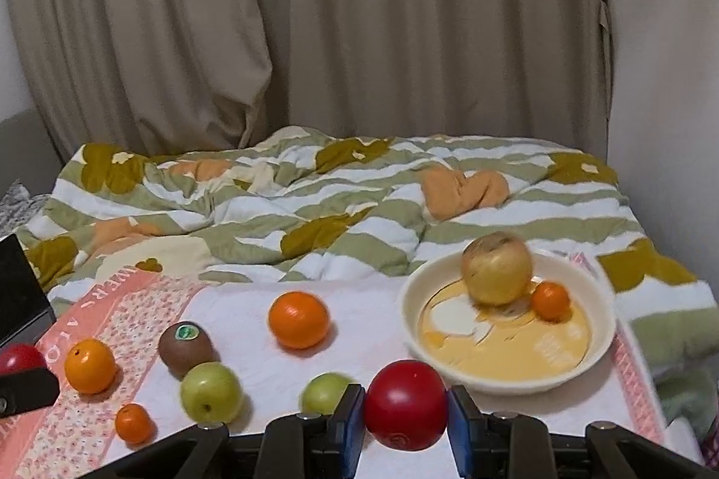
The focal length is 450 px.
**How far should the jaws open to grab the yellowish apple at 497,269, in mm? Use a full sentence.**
Measured across, the yellowish apple at 497,269 comes to 67 mm.

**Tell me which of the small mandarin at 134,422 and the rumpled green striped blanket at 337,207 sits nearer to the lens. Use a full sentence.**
Between the small mandarin at 134,422 and the rumpled green striped blanket at 337,207, the lens is nearest to the small mandarin.

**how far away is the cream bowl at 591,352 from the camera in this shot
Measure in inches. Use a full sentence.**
Looking through the camera, the cream bowl at 591,352 is about 14.4 in away.

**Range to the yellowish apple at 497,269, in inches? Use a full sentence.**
Relative to the camera, the yellowish apple at 497,269 sits at a depth of 16.0 in.

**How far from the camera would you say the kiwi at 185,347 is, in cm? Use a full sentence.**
Looking through the camera, the kiwi at 185,347 is about 38.0 cm away.

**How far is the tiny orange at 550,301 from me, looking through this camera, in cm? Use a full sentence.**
The camera sees the tiny orange at 550,301 at a depth of 40.8 cm.

